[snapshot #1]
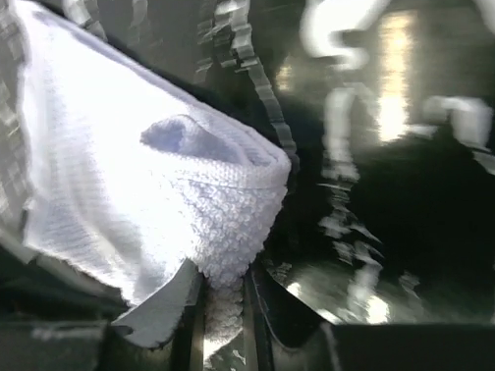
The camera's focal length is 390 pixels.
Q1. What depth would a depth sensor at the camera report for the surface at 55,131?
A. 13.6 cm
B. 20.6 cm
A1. B.

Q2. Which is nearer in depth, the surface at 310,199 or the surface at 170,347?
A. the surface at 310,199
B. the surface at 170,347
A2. B.

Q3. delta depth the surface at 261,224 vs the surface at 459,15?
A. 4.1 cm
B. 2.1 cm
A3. A.

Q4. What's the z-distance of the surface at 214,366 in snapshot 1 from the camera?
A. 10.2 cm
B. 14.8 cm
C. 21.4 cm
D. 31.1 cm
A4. C.

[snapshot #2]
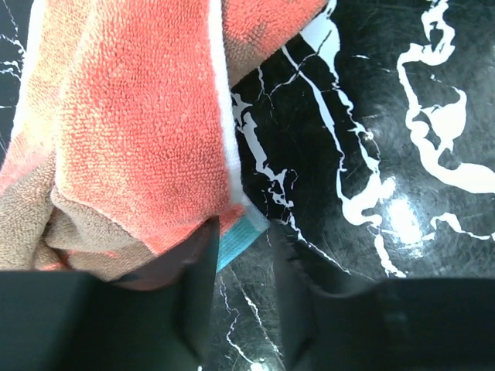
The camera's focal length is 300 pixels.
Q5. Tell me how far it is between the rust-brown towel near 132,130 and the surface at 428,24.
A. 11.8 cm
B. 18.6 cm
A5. A.

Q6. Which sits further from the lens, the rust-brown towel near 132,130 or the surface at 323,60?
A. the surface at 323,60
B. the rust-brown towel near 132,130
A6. A.

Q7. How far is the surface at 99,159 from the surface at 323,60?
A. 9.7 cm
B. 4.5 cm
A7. A.

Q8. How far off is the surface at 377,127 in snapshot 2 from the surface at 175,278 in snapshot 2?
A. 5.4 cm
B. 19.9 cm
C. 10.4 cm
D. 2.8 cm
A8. C.

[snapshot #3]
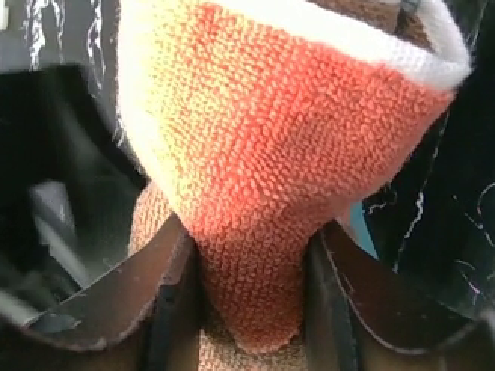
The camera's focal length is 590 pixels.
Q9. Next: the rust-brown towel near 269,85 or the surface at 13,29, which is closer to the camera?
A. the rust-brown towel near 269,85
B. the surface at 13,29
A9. A.

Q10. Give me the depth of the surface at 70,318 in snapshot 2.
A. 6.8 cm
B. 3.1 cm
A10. B.

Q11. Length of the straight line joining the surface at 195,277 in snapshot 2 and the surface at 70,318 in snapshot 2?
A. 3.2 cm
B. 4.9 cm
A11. B.

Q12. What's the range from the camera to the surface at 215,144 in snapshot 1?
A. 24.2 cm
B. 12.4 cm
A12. B.

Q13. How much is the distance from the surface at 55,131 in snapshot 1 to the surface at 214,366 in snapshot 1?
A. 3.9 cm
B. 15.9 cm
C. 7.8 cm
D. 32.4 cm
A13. B.

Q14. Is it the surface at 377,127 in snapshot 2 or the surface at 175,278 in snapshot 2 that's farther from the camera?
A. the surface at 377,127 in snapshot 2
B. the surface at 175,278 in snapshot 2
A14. A.

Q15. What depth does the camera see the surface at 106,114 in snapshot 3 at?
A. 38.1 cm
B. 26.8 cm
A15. A.

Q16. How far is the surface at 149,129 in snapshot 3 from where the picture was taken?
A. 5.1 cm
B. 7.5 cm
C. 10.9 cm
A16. C.

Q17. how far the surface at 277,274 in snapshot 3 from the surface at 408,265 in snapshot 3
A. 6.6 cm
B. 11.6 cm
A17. B.

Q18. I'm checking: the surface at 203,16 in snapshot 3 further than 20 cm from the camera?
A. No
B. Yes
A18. A.

